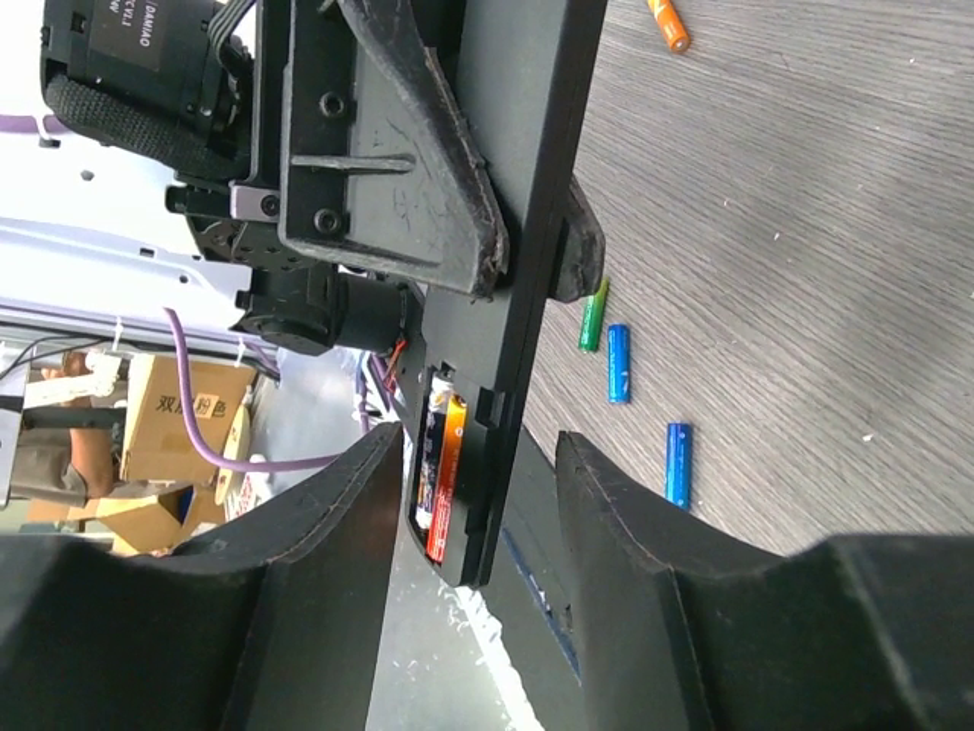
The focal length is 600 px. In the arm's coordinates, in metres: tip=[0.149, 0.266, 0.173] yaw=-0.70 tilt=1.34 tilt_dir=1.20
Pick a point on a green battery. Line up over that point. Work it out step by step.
Green battery: at (589, 323)
Spot straight below the gripper: (478, 437)
Error right in the image ≈ -0.101 m, after correcting for the viewing angle (in raw pixels, the point is right of the landing spot)
Error up in the image ≈ 0.095 m
Image right, in the arm's axes = (cos(yaw), sin(yaw)) = (cos(-0.70), sin(-0.70)) = (0.765, -0.644)
Image up, in the arm's axes = (-sin(yaw), cos(yaw)) = (0.644, 0.765)
Move = error right × image right + error up × image up = -0.101 × (0.765, -0.644) + 0.095 × (0.644, 0.765) = (-0.016, 0.138) m
Goal = tip + move = (0.149, 0.266) + (-0.016, 0.138) = (0.133, 0.404) m
Distance to move = √((-0.016)² + 0.138²) = 0.139 m
Already lined up (within 0.02 m)? 0.139 ≥ 0.02, so no
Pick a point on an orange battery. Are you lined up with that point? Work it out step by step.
Orange battery: at (677, 38)
Spot straight below the gripper: (478, 437)
Error right in the image ≈ -0.021 m, after correcting for the viewing angle (in raw pixels, the point is right of the landing spot)
Error up in the image ≈ 0.230 m
Image right, in the arm's axes = (cos(yaw), sin(yaw)) = (cos(-0.70), sin(-0.70)) = (0.765, -0.644)
Image up, in the arm's axes = (-sin(yaw), cos(yaw)) = (0.644, 0.765)
Move = error right × image right + error up × image up = -0.021 × (0.765, -0.644) + 0.230 × (0.644, 0.765) = (0.132, 0.189) m
Goal = tip + move = (0.149, 0.266) + (0.132, 0.189) = (0.281, 0.455) m
Distance to move = √(0.132² + 0.189²) = 0.231 m
Lined up (within 0.02 m)? 0.231 ≥ 0.02, so no
